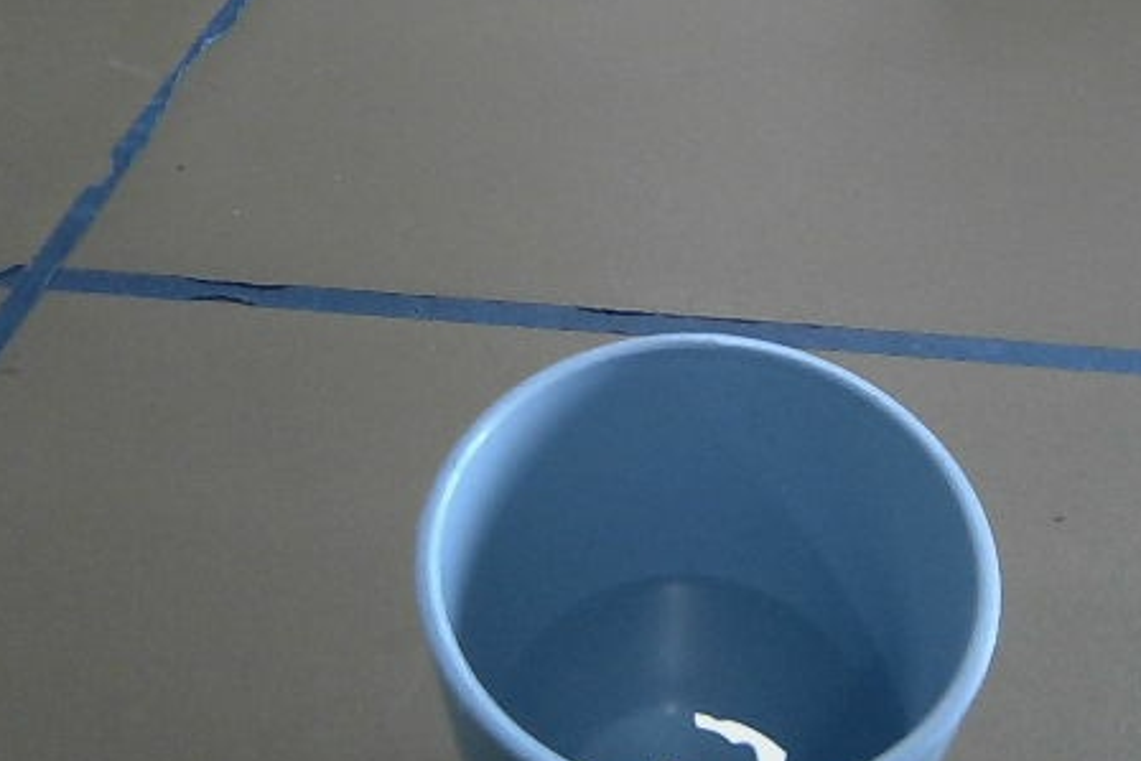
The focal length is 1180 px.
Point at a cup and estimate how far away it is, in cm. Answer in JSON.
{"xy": [706, 573], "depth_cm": 22.1}
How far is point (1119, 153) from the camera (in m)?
0.420
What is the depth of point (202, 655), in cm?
25.6
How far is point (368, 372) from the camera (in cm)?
32.2
